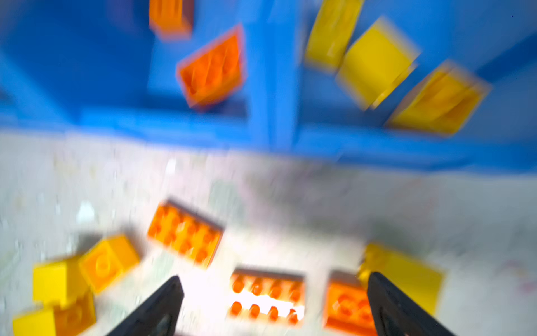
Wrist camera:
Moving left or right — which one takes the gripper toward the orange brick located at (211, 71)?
Left.
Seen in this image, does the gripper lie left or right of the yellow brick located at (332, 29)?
Left.
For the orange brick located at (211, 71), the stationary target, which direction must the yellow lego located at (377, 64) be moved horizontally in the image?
Left.
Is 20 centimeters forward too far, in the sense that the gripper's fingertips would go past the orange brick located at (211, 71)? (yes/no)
Yes.
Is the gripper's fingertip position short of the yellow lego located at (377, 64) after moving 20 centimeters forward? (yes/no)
No.
